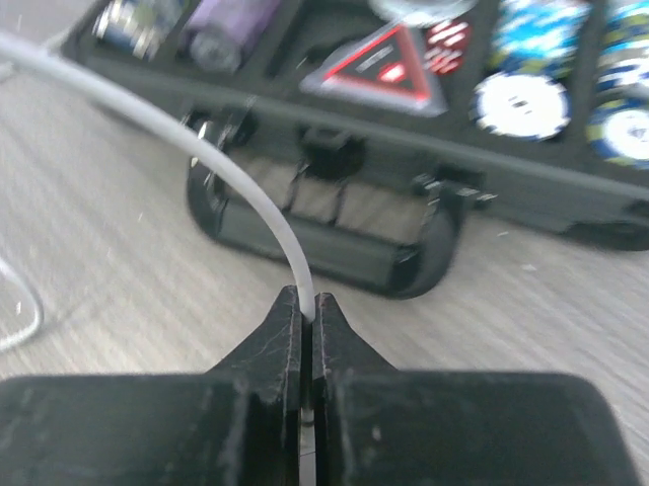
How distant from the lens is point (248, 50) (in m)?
0.23

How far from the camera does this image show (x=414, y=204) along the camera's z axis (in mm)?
240

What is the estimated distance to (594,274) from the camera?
0.22 metres

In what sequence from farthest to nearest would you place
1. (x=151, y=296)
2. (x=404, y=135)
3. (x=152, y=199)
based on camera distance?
1. (x=152, y=199)
2. (x=151, y=296)
3. (x=404, y=135)

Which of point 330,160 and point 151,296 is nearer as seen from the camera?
point 330,160

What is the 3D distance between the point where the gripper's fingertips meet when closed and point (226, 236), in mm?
86

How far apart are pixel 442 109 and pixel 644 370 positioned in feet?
0.49

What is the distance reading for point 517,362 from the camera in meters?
0.20

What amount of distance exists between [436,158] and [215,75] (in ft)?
0.39

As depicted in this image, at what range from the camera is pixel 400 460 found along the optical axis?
0.099ft

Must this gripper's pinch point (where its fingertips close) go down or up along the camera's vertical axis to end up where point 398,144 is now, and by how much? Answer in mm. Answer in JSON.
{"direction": "up", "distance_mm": 65}

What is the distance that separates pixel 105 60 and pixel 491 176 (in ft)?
0.67

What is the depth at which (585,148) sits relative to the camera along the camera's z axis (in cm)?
19.1

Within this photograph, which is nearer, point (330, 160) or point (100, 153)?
point (330, 160)

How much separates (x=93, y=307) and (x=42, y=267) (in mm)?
42

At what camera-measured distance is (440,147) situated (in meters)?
0.19

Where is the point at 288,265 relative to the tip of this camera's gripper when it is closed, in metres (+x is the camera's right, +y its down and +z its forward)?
(-0.013, -0.008, 0.081)

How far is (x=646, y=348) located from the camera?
0.20 meters

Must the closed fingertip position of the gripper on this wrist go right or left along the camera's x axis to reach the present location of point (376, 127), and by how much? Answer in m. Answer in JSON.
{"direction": "right", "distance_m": 0.029}

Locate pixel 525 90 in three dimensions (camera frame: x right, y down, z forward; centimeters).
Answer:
(9.5, -7.2, 20.8)

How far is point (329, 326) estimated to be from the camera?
107mm

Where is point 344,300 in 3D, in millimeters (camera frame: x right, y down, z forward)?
(10, 29, 220)

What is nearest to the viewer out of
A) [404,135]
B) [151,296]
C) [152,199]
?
[404,135]

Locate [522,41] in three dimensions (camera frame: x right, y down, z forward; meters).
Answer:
(0.100, -0.102, 0.222)

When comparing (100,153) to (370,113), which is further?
(100,153)

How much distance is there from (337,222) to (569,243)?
120 mm

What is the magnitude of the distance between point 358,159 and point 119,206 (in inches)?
5.60
